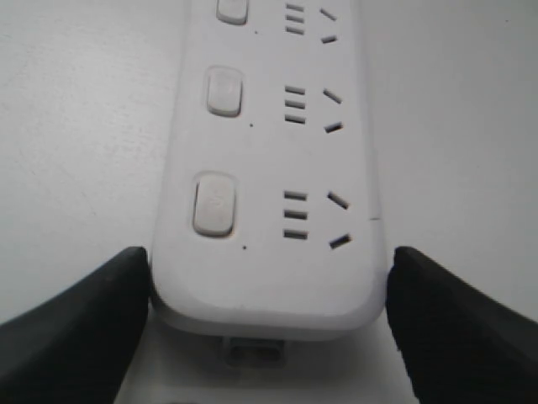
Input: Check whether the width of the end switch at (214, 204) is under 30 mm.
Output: Yes
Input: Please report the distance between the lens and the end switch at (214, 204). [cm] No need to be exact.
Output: 12
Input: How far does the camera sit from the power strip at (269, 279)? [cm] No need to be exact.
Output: 12
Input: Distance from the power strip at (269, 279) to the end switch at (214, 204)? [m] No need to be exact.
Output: 0.03
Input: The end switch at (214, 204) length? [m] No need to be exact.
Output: 0.02
